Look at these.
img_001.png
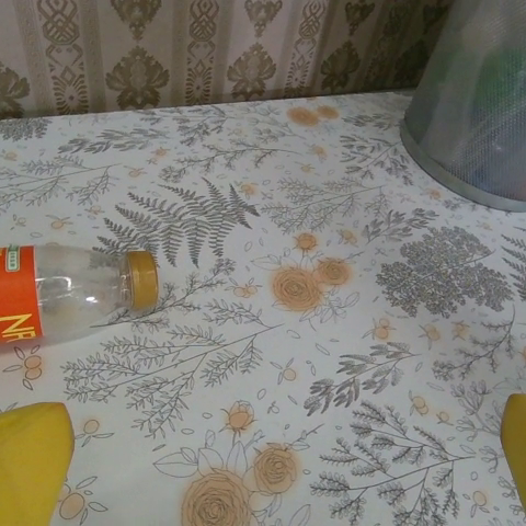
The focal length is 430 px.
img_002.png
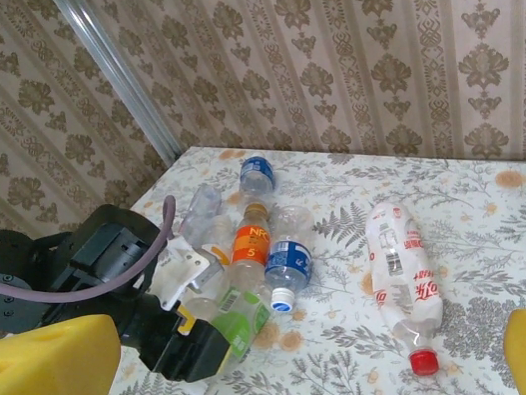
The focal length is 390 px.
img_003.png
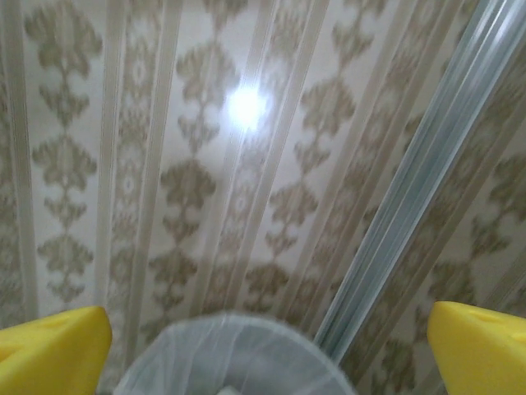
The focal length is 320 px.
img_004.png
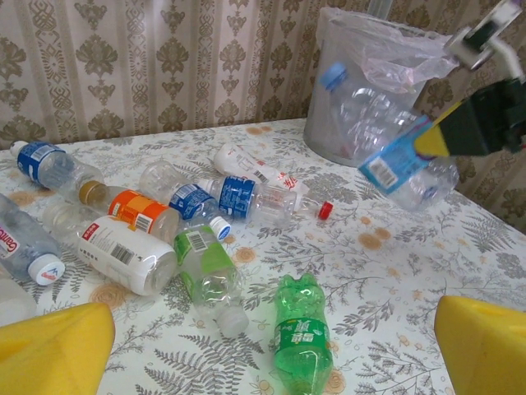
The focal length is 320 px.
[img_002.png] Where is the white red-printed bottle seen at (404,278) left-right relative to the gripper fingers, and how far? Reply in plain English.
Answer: It comes to 0.129 m to the right.
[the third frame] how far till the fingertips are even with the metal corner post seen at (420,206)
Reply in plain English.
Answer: I'd say 0.303 m.
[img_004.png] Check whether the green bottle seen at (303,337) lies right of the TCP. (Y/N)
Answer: Y
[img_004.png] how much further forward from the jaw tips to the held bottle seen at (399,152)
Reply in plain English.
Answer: Close to 0.280 m.
